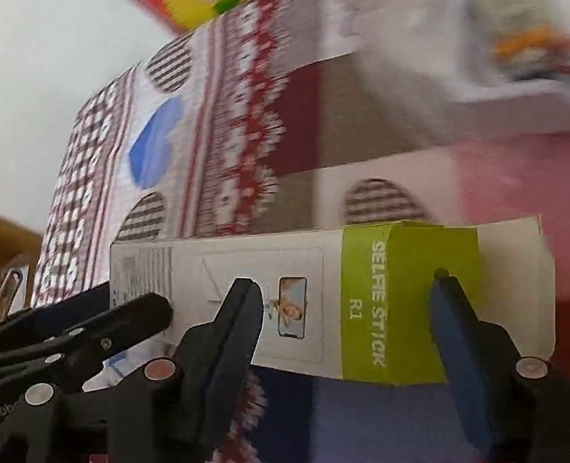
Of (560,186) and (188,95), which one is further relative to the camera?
(188,95)

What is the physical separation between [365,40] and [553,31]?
116 mm

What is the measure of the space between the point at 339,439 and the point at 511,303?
0.098 metres

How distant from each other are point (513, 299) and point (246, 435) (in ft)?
0.487

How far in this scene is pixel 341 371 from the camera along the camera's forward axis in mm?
125

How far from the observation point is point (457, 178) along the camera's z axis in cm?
17.2

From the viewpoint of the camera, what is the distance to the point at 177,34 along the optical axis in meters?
0.393

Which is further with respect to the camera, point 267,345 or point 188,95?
point 188,95

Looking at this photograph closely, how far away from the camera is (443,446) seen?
0.143 metres

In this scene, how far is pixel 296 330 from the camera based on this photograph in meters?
0.137

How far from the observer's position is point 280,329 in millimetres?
142

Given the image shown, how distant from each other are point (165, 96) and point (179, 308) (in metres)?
0.258

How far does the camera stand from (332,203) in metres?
0.219

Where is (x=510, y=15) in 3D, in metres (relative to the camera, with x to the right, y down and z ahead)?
(0.094, -0.090, 0.144)

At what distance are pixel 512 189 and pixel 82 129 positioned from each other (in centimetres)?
49.0

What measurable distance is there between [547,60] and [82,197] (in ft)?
1.427

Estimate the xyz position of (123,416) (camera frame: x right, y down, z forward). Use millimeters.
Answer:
(-29, 33, 66)

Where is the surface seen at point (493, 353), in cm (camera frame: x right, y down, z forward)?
(4.1, 2.6, 7.7)

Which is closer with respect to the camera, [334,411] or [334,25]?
[334,411]

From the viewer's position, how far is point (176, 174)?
32.2 cm

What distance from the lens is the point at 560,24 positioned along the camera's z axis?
0.126 metres

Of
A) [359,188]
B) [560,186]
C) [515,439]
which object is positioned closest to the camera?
[515,439]

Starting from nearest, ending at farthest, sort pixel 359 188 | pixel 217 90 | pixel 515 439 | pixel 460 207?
pixel 515 439
pixel 460 207
pixel 359 188
pixel 217 90
